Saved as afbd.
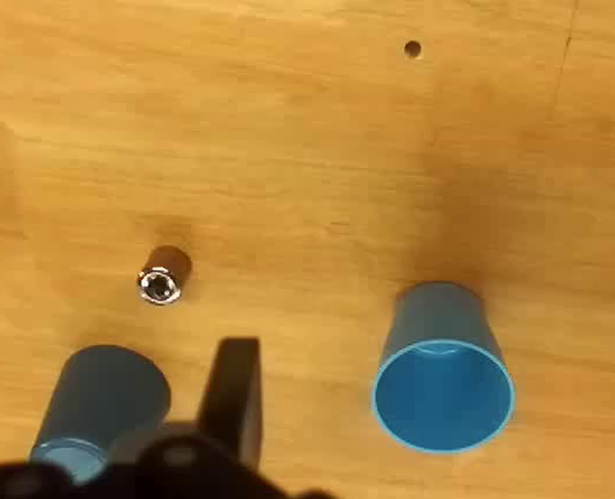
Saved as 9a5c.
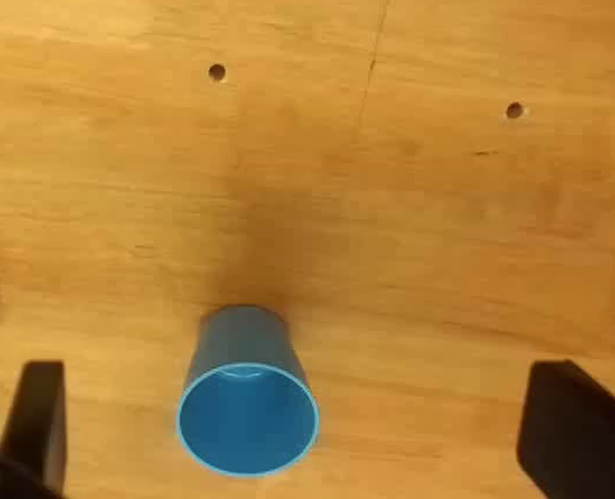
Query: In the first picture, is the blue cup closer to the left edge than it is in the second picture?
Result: no
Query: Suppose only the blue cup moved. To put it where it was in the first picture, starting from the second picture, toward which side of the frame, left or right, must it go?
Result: right
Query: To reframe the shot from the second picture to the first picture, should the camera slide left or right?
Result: left
